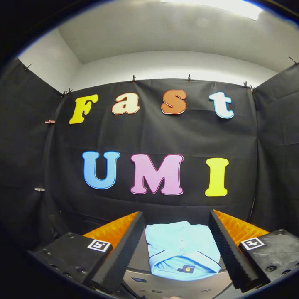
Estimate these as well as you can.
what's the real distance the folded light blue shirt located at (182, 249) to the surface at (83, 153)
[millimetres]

992 millimetres.

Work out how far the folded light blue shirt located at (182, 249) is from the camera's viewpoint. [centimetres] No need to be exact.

31 centimetres.

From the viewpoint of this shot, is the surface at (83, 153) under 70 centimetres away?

No.

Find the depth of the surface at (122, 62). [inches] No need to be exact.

57 inches.

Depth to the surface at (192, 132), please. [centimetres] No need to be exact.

92 centimetres.

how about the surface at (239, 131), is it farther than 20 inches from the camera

Yes.

